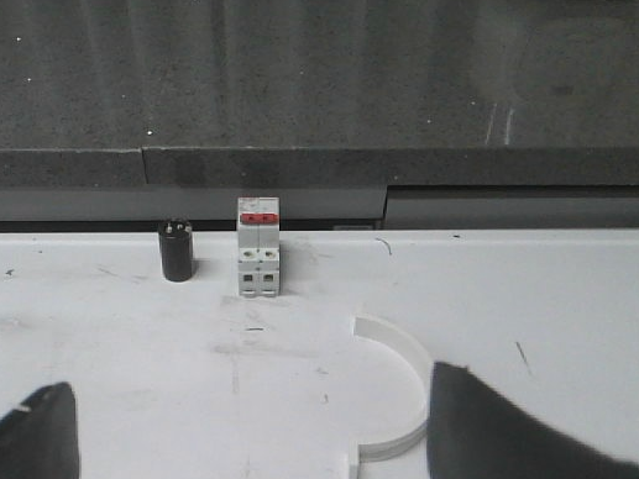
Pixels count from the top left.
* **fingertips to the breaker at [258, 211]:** 39.9 cm
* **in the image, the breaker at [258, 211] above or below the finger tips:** above
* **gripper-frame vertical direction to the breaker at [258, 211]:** down
